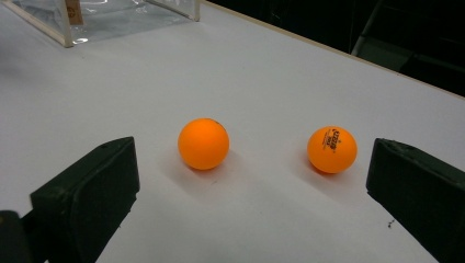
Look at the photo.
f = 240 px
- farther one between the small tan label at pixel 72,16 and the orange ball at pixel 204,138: the small tan label
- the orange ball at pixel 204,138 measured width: 3.8 centimetres
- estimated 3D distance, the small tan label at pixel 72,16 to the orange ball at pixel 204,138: 27.5 centimetres
